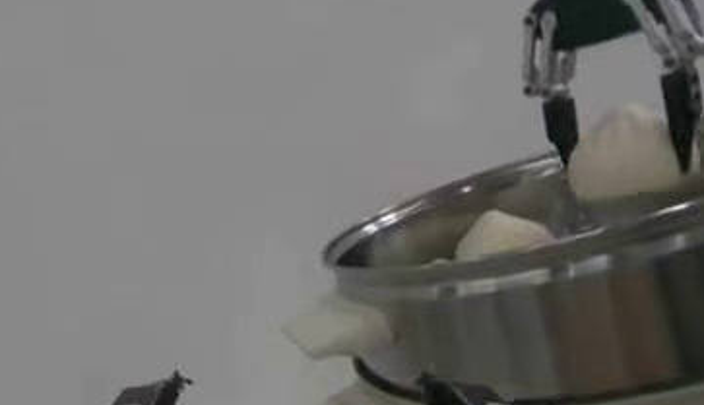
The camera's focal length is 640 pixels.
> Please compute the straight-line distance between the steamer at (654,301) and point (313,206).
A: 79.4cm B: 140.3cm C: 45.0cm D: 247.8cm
C
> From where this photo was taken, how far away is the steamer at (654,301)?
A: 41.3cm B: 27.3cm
B
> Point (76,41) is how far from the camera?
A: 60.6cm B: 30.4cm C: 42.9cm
A
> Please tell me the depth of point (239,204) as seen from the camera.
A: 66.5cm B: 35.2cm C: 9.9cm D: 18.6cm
A
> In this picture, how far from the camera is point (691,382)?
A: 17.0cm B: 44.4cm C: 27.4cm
C
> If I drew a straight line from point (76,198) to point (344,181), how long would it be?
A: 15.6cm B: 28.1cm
B
